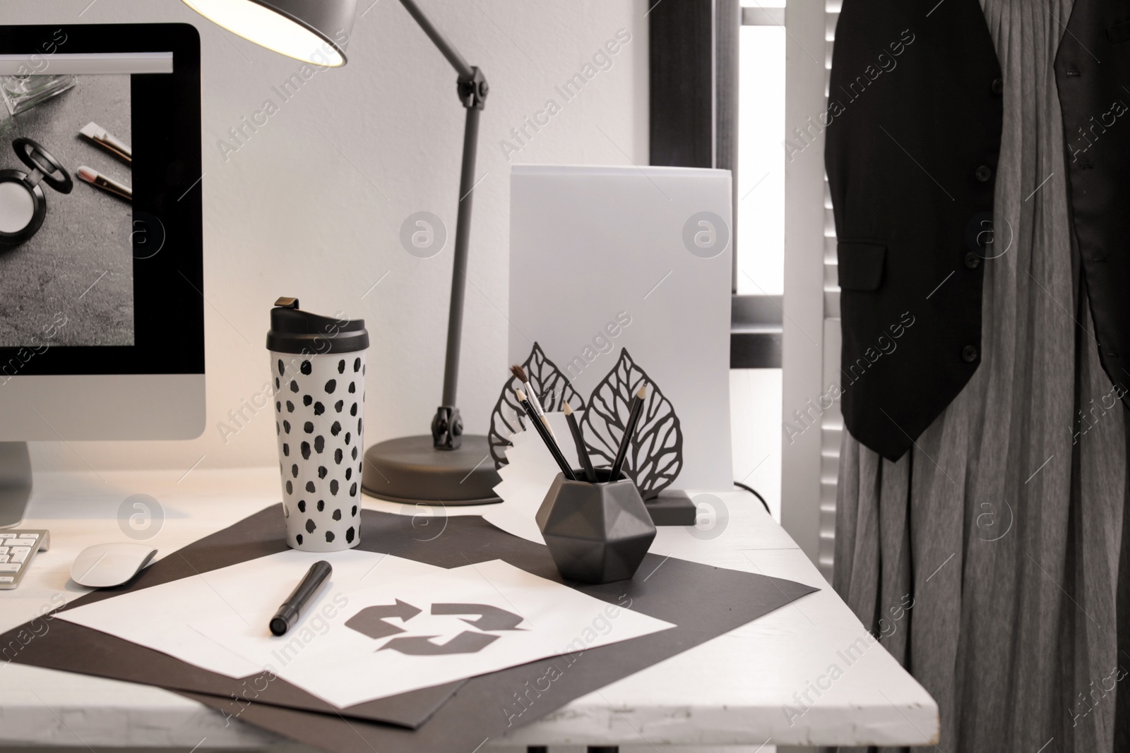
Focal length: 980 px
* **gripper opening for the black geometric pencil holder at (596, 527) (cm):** 9
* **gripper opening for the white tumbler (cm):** 8
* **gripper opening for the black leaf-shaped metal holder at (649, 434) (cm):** 9
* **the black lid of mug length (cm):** 8
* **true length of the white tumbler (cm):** 21
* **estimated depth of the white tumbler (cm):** 86
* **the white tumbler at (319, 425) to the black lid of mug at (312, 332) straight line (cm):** 8
